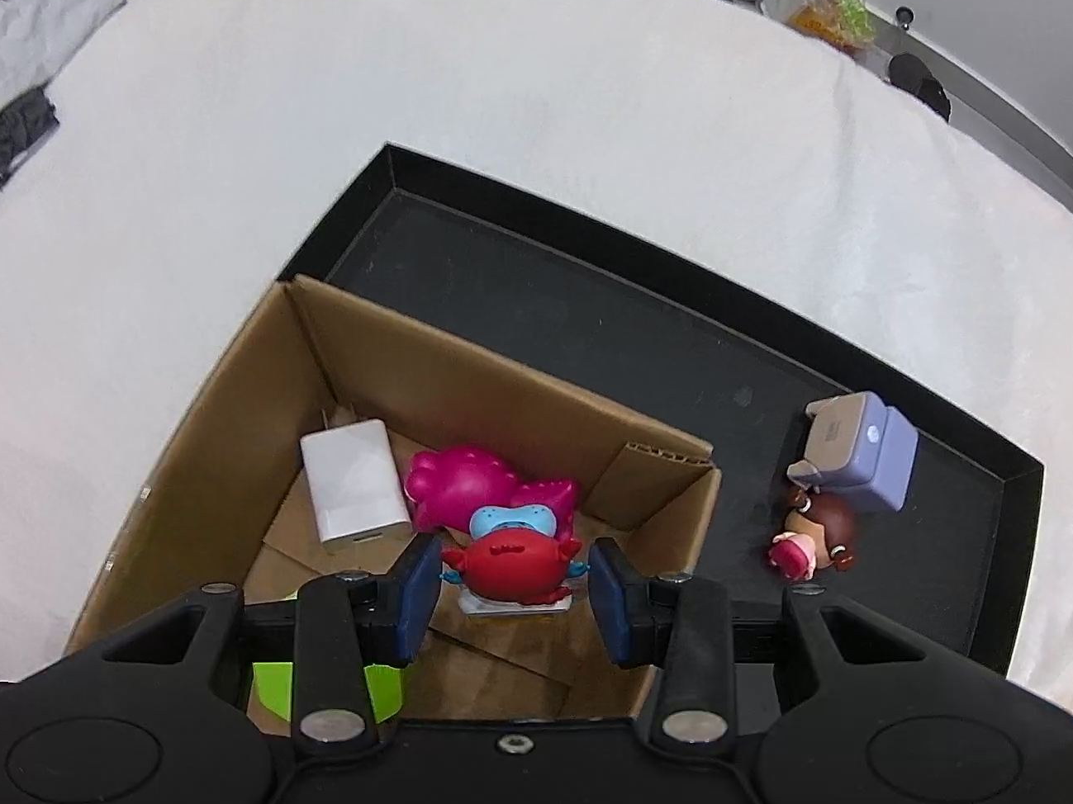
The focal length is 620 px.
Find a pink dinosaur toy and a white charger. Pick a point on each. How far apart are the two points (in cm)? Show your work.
Pink dinosaur toy: pixel (458, 480), depth ≈ 22.5 cm
White charger: pixel (357, 495), depth ≈ 23.4 cm
Offset across the image ≈ 4.2 cm
Depth offset = 23.4 - 22.5 = 0.9 cm
Total distance = √(offset across the image² + depth offset²) = √(4.2² + 0.9²) = 4.3 cm
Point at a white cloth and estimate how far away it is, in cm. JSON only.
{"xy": [17, 375], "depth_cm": 27.9}
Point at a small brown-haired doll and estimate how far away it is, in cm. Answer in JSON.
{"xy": [816, 540], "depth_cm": 24.7}
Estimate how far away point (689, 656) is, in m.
0.07
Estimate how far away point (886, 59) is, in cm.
102.9
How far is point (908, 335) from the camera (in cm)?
31.2
